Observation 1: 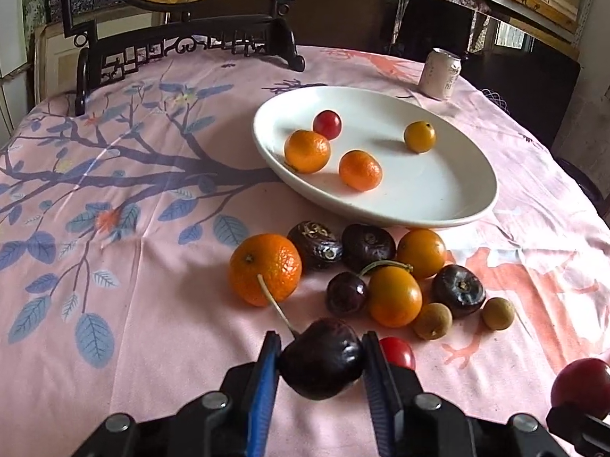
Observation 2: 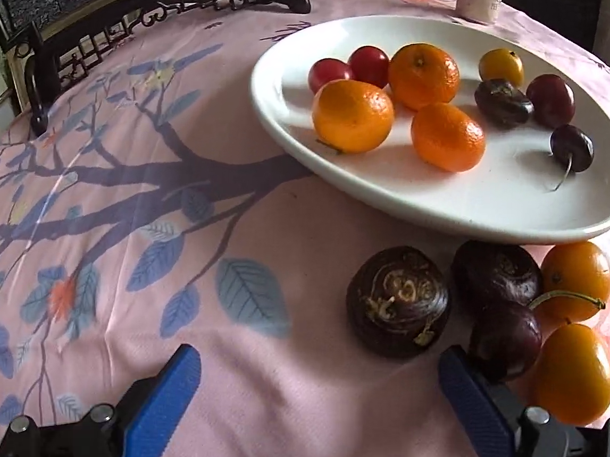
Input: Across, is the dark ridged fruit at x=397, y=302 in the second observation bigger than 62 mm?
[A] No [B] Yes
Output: A
